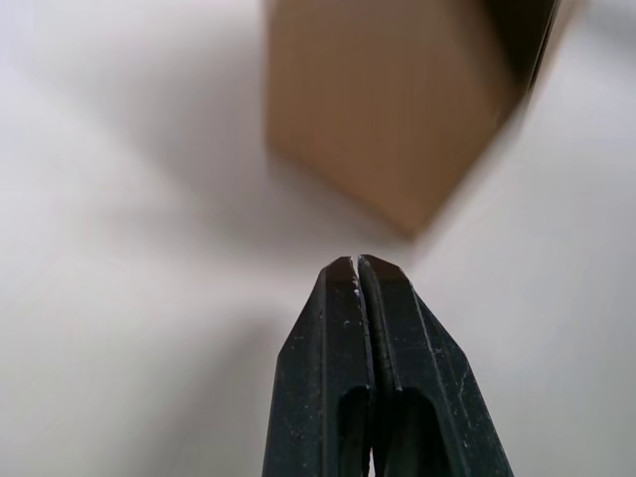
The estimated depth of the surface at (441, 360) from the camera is 2.4 in.
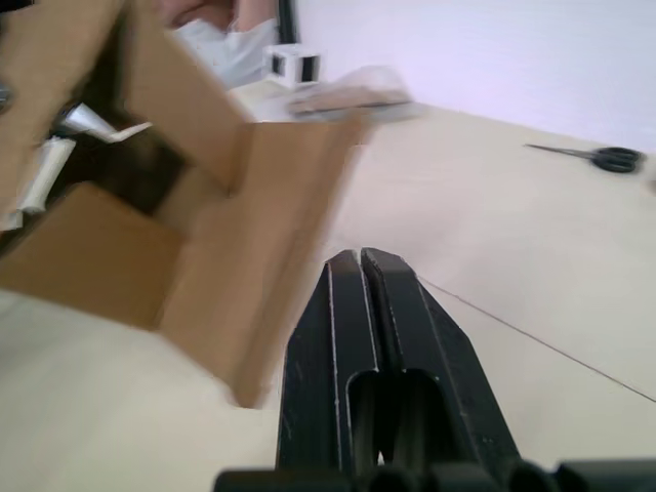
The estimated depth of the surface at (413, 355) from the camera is 2.4 in.
